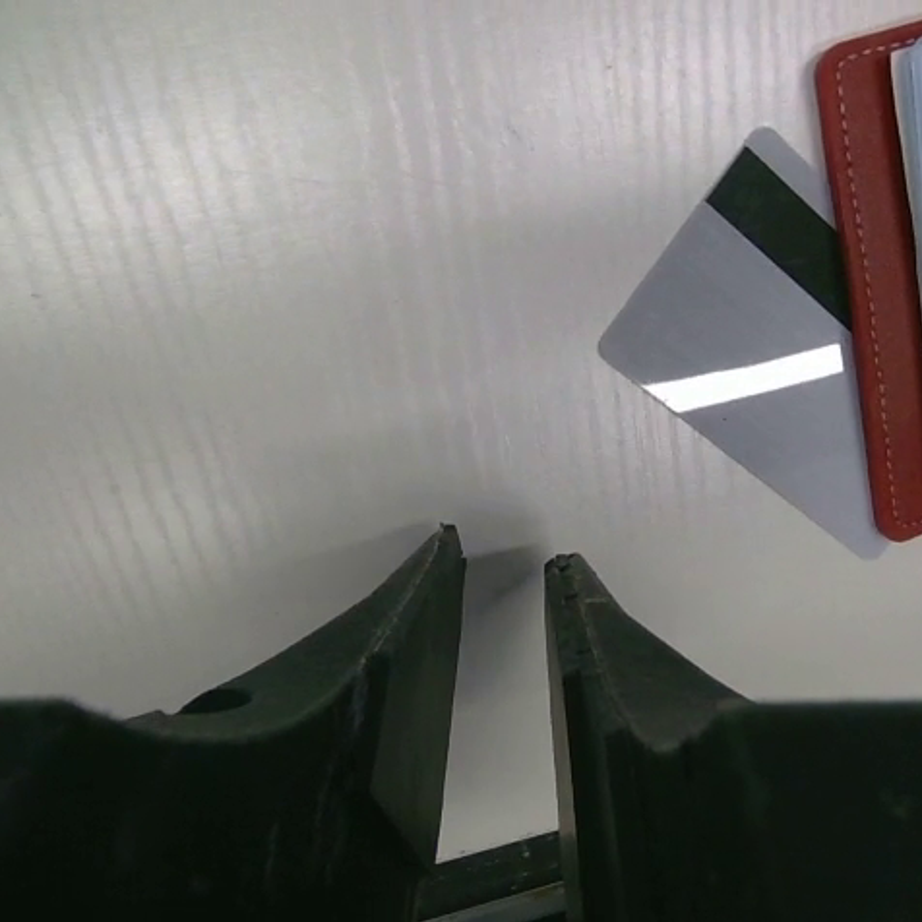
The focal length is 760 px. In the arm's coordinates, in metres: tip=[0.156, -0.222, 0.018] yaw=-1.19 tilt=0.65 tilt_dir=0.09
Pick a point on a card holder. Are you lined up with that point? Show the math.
Card holder: at (857, 72)
Spot straight below the gripper: (492, 554)
Error right in the picture ≈ 0.070 m
Error up in the picture ≈ 0.092 m
Picture right, in the arm's axes = (cos(yaw), sin(yaw)) = (cos(-1.19), sin(-1.19)) = (0.372, -0.928)
Picture up, in the arm's axes = (-sin(yaw), cos(yaw)) = (0.928, 0.372)
Move = error right × picture right + error up × picture up = 0.070 × (0.372, -0.928) + 0.092 × (0.928, 0.372) = (0.111, -0.031) m
Target = tip + move = (0.156, -0.222) + (0.111, -0.031) = (0.267, -0.253) m
Length of the move = √(0.111² + (-0.031)²) = 0.115 m
Lined up (within 0.02 m)? 0.115 ≥ 0.02, so no
